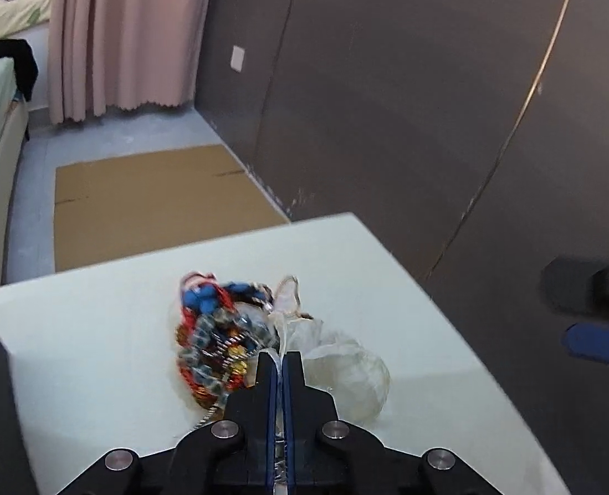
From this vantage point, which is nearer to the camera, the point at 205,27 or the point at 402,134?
the point at 402,134

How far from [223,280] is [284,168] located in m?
0.842

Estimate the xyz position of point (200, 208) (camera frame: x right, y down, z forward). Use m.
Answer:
(-0.312, -0.121, 0.992)

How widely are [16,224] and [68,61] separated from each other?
73.4cm

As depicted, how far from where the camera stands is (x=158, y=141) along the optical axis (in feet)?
4.092

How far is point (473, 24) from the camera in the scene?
45.7 centimetres

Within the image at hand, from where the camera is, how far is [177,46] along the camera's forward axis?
1.223 m

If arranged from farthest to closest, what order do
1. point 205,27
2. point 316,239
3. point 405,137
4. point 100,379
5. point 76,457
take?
1. point 205,27
2. point 405,137
3. point 316,239
4. point 100,379
5. point 76,457

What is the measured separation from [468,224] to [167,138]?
1.187 metres

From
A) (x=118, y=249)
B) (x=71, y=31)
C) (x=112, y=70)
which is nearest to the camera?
(x=118, y=249)

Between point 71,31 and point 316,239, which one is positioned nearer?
point 316,239

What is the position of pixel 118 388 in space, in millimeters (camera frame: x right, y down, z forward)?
(-99, 75, 152)

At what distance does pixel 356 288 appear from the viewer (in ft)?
0.836

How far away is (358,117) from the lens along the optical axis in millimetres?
741

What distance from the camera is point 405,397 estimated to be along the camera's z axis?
194 millimetres

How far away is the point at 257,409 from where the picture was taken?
8.6cm

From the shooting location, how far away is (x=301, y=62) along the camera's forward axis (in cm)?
85.5

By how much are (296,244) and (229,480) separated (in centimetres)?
22.0

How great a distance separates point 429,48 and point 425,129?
0.546 ft

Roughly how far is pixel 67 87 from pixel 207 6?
0.710 meters

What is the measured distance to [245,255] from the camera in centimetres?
25.1

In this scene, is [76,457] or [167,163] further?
[167,163]

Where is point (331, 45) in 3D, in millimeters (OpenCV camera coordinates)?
(77, -509, 751)
